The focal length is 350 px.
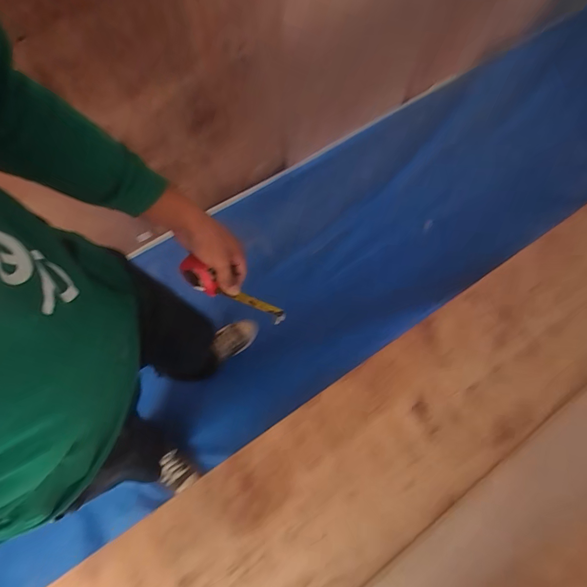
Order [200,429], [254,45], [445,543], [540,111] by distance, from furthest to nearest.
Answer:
[540,111] → [200,429] → [254,45] → [445,543]

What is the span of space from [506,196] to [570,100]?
1.210 feet

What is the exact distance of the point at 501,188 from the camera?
4.777ft

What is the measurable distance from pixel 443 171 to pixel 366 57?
0.705 meters

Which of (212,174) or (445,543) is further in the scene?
(212,174)

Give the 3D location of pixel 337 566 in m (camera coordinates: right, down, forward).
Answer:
(0.062, 0.388, 0.499)

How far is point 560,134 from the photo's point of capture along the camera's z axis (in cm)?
130.6

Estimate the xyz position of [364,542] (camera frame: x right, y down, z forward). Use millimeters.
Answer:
(101, 357, 504)

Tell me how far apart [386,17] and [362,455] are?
932 millimetres

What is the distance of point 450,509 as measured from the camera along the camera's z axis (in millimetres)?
513

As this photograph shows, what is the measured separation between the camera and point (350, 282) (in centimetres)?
136.0

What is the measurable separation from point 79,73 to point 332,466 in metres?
0.930

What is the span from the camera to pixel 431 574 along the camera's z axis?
48.6 centimetres

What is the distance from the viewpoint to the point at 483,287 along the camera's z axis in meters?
0.614

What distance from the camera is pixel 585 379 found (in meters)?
0.569

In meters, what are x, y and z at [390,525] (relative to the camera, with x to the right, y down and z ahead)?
(0.140, 0.335, 0.508)

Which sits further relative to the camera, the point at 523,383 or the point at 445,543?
the point at 523,383

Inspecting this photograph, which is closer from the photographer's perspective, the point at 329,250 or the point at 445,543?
the point at 445,543

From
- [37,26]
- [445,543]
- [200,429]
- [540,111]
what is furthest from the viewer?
[540,111]

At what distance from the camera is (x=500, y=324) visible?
597 mm

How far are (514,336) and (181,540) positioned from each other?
612 millimetres

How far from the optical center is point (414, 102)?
1.466 metres

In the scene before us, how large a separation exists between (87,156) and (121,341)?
0.219 meters
